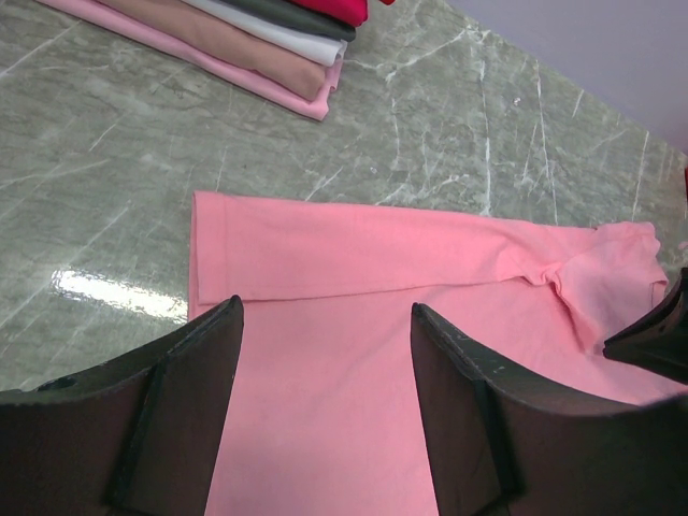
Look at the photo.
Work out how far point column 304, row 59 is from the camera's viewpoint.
35.6 cm
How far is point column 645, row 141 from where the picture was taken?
64.8 cm
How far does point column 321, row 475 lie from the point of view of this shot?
32.9 cm
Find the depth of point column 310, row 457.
32.9 cm
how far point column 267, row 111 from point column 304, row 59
5.8 cm
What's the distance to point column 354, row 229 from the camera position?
39.0 cm
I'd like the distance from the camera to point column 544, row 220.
50.9 cm
